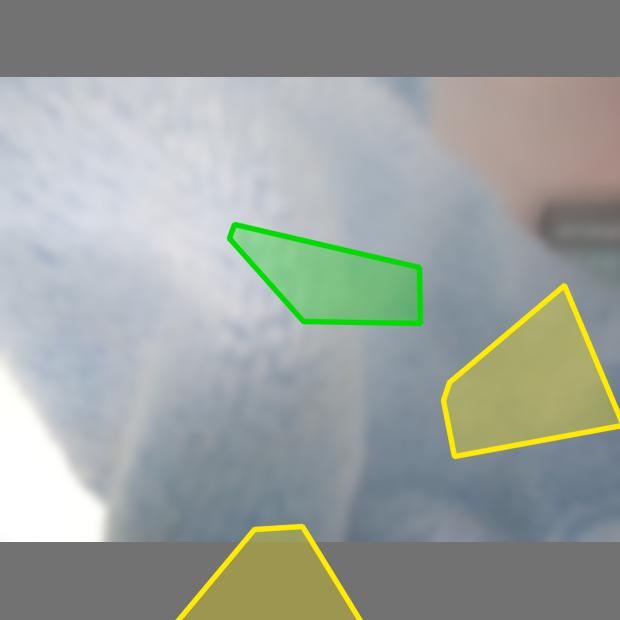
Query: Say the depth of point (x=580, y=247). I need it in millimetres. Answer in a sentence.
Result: In camera coordinates, point (x=580, y=247) has a depth of 99 mm.
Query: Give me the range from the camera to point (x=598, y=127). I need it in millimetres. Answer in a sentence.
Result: From where the picture was taken, point (x=598, y=127) is about 95 mm away.
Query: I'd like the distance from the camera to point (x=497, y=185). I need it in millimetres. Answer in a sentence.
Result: Seen from the camera, point (x=497, y=185) lies at a depth of 97 mm.
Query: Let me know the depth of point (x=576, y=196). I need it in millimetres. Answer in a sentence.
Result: Point (x=576, y=196) appears at a camera distance of 98 mm.
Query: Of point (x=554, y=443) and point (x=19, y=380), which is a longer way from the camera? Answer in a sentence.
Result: From the camera's viewpoint, the farther of point (x=554, y=443) and point (x=19, y=380) is point (x=554, y=443).
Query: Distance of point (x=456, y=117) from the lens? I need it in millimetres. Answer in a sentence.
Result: Along the camera's viewing axis, point (x=456, y=117) is 93 mm out.
